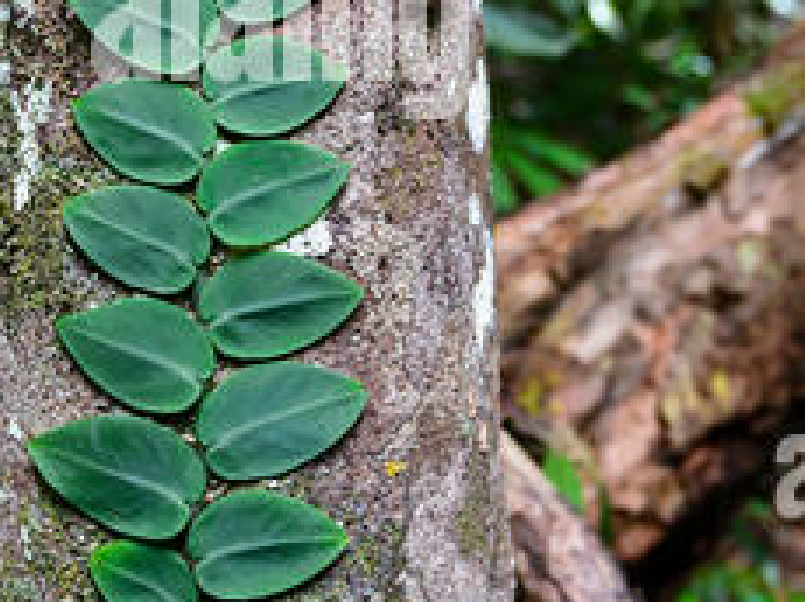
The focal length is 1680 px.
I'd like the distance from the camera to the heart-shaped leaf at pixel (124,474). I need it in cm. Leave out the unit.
62.3
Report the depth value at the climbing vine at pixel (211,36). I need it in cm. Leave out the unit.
63.0
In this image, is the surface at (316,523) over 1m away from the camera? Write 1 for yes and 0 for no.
0
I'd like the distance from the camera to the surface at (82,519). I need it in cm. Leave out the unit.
63.2
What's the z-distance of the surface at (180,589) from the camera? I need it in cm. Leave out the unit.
61.8
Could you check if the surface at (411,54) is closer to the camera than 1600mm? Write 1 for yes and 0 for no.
1
